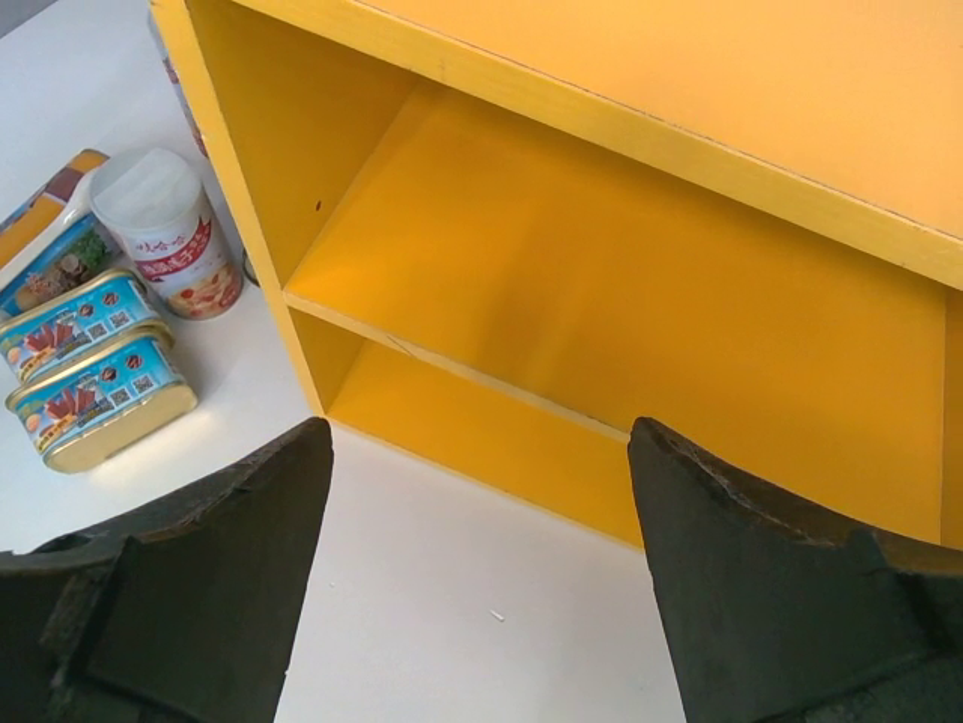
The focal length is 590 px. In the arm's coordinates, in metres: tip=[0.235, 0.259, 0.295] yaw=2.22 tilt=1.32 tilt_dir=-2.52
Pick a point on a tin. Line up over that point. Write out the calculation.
Tin: at (88, 410)
Spot straight below the gripper: (426, 554)
Error right in the picture ≈ -0.222 m
Error up in the picture ≈ 0.078 m
Picture right, in the arm's axes = (cos(yaw), sin(yaw)) = (cos(2.22), sin(2.22)) = (-0.605, 0.797)
Picture up, in the arm's axes = (-sin(yaw), cos(yaw)) = (-0.797, -0.605)
Move = error right × picture right + error up × picture up = -0.222 × (-0.605, 0.797) + 0.078 × (-0.797, -0.605) = (0.072, -0.224) m
Goal = tip + move = (0.235, 0.259) + (0.072, -0.224) = (0.307, 0.035) m
Length of the move = √(0.072² + (-0.224)²) = 0.235 m
Lined up to begin with (within 0.02 m)? 0.235 ≥ 0.02, so no
